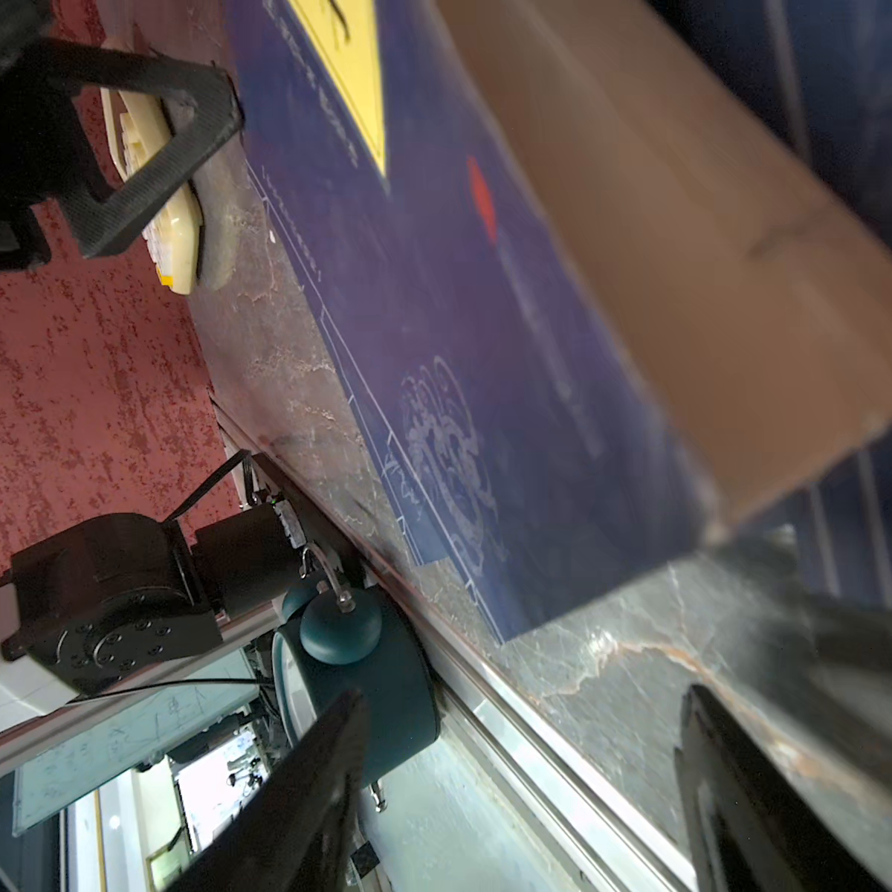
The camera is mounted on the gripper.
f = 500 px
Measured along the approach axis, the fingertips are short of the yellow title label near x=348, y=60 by 4 centimetres.
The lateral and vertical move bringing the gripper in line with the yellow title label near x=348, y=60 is 3 centimetres to the left and 10 centimetres up.
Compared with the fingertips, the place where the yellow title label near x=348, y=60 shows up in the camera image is higher.
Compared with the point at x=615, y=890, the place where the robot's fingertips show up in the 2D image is higher.
